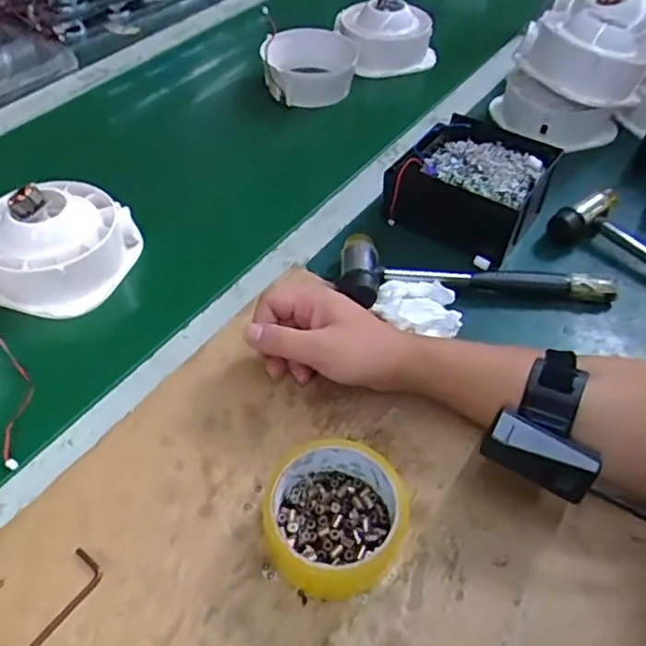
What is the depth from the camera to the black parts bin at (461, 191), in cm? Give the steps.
Opposite edges: (403, 155), (536, 217)
True size across the line of sight ≈ 15.0 cm
Apparent size = √((536 - 403)² + (217 - 155)²) = 147 px
Focal length ≈ 590 px
Distance from the camera = focal length × true size / apparent size = 590 × 15.0 / 147 = 60.2 cm
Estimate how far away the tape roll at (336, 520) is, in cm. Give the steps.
Opposite edges: (335, 439), (335, 600)
True size across the line of sight ≈ 10.6 cm
Apparent size = 600 - 439 = 161 px
Distance from the camera = focal length × true size / apparent size = 590 × 10.6 / 161 = 38.8 cm
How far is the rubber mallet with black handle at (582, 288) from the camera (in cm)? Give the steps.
Opposite edges: (340, 251), (613, 300)
True size across the line of sight ≈ 25.7 cm
Apparent size = √((613 - 340)² + (300 - 251)²) = 277 px
Distance from the camera = focal length × true size / apparent size = 590 × 25.7 / 277 = 54.7 cm
